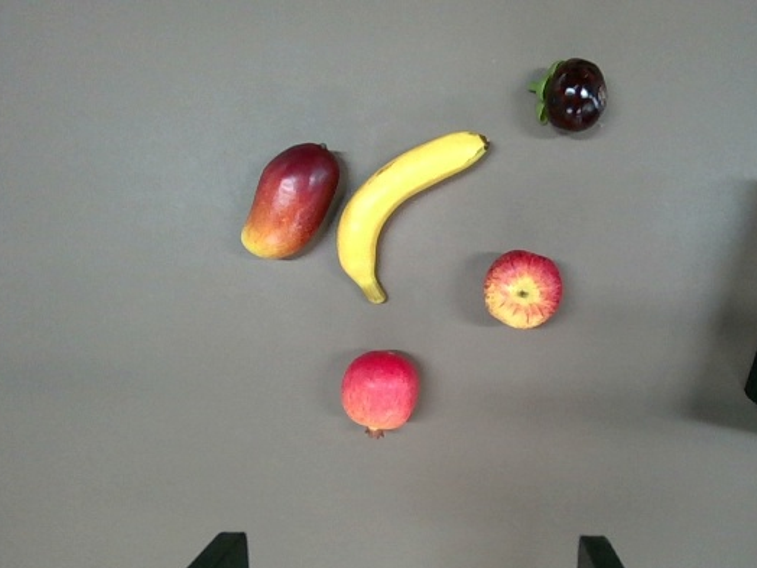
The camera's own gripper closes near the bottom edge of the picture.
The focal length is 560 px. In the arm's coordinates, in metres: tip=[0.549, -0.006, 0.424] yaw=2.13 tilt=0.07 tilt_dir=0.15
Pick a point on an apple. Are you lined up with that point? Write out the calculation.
Apple: at (522, 285)
Spot straight below the gripper: (450, 349)
Gap right in the image ≈ 0.069 m
Gap up in the image ≈ 0.068 m
Image right, in the arm's axes = (cos(yaw), sin(yaw)) = (cos(2.13), sin(2.13)) = (-0.531, 0.848)
Image up, in the arm's axes = (-sin(yaw), cos(yaw)) = (-0.848, -0.531)
Move = gap right · image right + gap up · image up = 0.069 · (-0.531, 0.848) + 0.068 · (-0.848, -0.531) = (-0.094, 0.022) m
Target = tip + move = (0.549, -0.006) + (-0.094, 0.022) = (0.455, 0.016) m
Distance to move = √((-0.094)² + 0.022²) = 0.097 m
Lined up (within 0.02 m)? 0.097 ≥ 0.02, so no
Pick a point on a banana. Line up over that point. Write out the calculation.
Banana: at (441, 158)
Spot straight below the gripper: (450, 349)
Gap right in the image ≈ -0.004 m
Gap up in the image ≈ 0.186 m
Image right, in the arm's axes = (cos(yaw), sin(yaw)) = (cos(2.13), sin(2.13)) = (-0.531, 0.848)
Image up, in the arm's axes = (-sin(yaw), cos(yaw)) = (-0.848, -0.531)
Move = gap right · image right + gap up · image up = -0.004 · (-0.531, 0.848) + 0.186 · (-0.848, -0.531) = (-0.156, -0.102) m
Target = tip + move = (0.549, -0.006) + (-0.156, -0.102) = (0.393, -0.108) m
Distance to move = √((-0.156)² + (-0.102)²) = 0.186 m
Lined up to begin with (within 0.02 m)? 0.186 ≥ 0.02, so no
